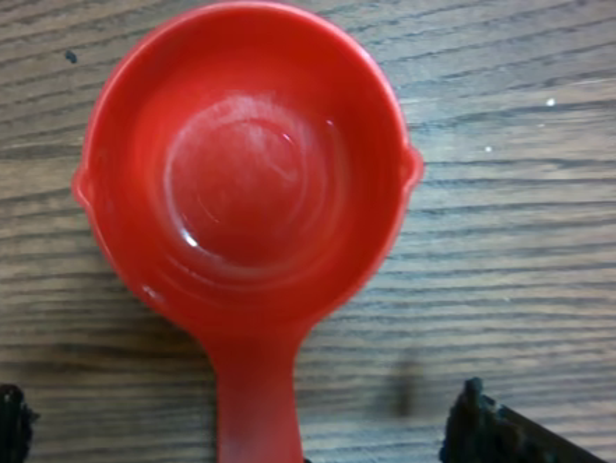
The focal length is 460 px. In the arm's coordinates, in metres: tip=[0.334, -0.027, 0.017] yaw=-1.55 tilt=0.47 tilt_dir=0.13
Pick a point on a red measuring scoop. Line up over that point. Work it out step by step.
Red measuring scoop: at (246, 179)
Where the gripper would land: (241, 412)
Gap right in the image ≈ -0.001 m
Gap up in the image ≈ 0.052 m
Image right, in the arm's axes = (cos(yaw), sin(yaw)) = (cos(-1.55), sin(-1.55)) = (0.021, -1.000)
Image up, in the arm's axes = (-sin(yaw), cos(yaw)) = (1.000, 0.021)
Move = gap right × image right + gap up × image up = -0.001 × (0.021, -1.000) + 0.052 × (1.000, 0.021) = (0.052, 0.002) m
Target = tip + move = (0.334, -0.027) + (0.052, 0.002) = (0.386, -0.025) m
Distance to move = √(0.052² + 0.002²) = 0.052 m
Lined up already (within 0.02 m)? 0.052 ≥ 0.02, so no
